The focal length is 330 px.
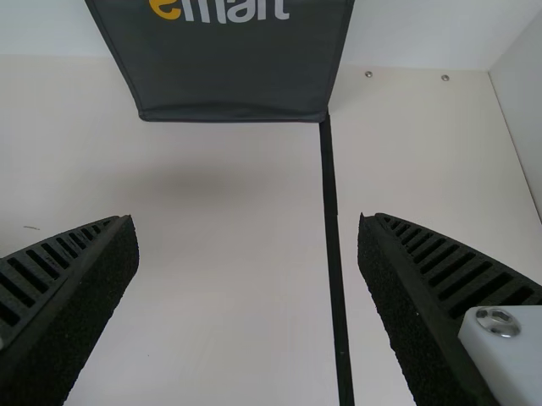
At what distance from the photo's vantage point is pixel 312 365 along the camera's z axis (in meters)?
0.387

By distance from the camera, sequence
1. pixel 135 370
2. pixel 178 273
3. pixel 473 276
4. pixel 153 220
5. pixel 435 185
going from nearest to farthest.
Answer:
1. pixel 473 276
2. pixel 135 370
3. pixel 178 273
4. pixel 153 220
5. pixel 435 185

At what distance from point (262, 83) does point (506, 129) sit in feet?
1.385

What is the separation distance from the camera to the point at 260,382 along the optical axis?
1.236 feet

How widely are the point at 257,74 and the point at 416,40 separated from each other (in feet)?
0.980

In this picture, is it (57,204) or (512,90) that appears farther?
(512,90)

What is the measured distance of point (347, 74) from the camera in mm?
588

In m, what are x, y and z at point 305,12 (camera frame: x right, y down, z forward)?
(0.037, -0.208, 0.359)

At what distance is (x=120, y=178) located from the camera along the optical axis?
1.576 feet

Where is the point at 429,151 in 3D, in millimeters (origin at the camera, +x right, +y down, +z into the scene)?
(251, -81, 526)

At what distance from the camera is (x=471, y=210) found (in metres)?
0.486

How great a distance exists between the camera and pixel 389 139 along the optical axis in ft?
1.746

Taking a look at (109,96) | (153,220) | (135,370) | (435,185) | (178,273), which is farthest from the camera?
(109,96)

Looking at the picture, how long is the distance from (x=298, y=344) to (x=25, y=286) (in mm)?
365

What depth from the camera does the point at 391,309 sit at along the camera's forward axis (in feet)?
0.285

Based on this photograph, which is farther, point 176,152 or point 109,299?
point 176,152

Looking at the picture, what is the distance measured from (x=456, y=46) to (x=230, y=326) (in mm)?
577

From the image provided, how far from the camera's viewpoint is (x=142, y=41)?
0.395m

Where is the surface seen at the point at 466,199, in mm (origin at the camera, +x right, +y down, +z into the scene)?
(290, -5, 493)

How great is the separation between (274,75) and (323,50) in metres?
0.071

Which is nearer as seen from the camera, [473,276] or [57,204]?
[473,276]

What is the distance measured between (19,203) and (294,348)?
0.419 metres

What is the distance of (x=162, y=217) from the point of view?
1.499 ft
